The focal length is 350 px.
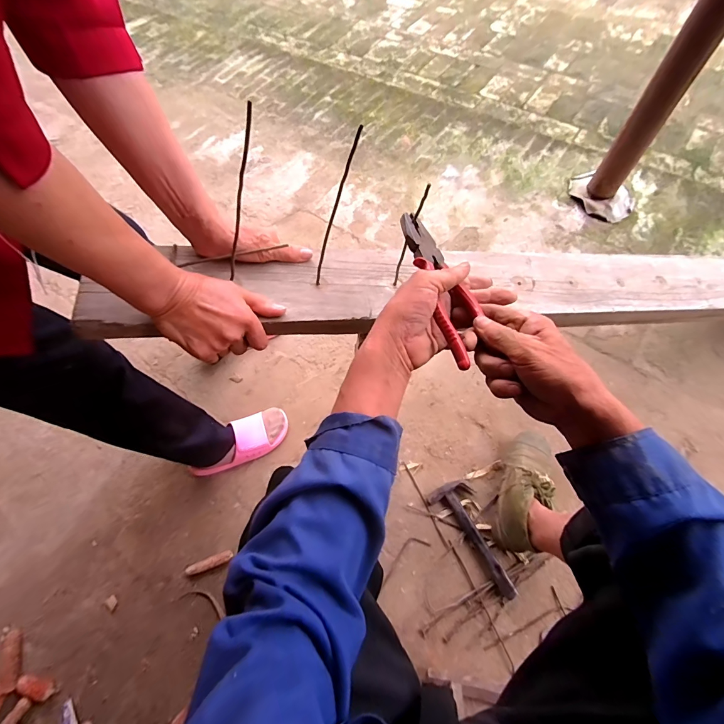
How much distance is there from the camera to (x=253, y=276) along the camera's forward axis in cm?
44.8

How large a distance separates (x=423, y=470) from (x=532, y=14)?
237.9 centimetres

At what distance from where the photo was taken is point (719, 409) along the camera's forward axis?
2.663 feet

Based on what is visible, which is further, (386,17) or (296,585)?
(386,17)

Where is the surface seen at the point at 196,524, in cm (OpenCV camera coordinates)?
(-38.3, 37.4, 81.0)

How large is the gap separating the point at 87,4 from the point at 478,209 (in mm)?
1041

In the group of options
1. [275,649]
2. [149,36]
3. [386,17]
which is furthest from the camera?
[386,17]

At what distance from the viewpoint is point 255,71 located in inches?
59.37

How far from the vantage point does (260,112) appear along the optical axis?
1409 millimetres

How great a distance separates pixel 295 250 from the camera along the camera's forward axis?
18.44 inches

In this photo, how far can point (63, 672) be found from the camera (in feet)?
2.309

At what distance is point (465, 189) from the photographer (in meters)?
1.162

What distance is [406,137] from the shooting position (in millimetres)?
1285

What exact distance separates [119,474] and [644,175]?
5.728 ft

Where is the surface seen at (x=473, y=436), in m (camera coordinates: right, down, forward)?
(0.266, 0.178, 0.840)

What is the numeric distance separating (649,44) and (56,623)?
293.1 centimetres

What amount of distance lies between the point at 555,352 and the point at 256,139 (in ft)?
4.787

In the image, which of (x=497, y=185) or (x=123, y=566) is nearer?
(x=123, y=566)

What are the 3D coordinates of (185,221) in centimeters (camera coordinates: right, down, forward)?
(-20.2, -16.1, 40.3)

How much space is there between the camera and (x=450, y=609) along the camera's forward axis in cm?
69.6

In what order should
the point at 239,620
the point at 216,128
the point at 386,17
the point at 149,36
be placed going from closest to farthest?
the point at 239,620
the point at 216,128
the point at 149,36
the point at 386,17

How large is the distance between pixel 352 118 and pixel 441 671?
167.3cm

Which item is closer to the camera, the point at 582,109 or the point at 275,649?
the point at 275,649
